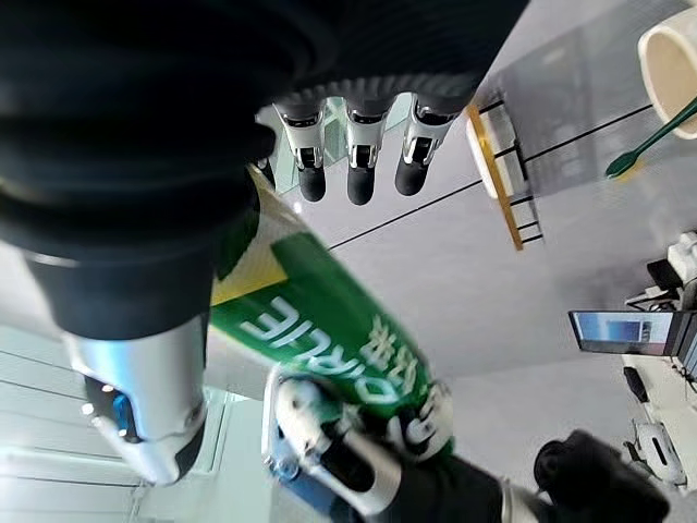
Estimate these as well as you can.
> Which of pixel (681, 406) or pixel (371, 133) is the shorter distance from the camera? Tell me briefly.
Pixel (371, 133), by the look of it.
> Now determine: pixel (199, 376) or pixel (108, 283), which is farther from the camera? Answer in a sentence.
My answer is pixel (199, 376).
> Please estimate how far pixel (541, 308) lies from pixel (371, 133). Tell me briefly.
About 38 inches.
> Pixel (541, 308) further away than pixel (343, 338)? True or false?
True
> Say how far pixel (108, 283) is from pixel (343, 338). Tell me briefly.
~5 inches
> What's the range from the camera to pixel (380, 375)? Answer in a sentence.
Its depth is about 8 inches.
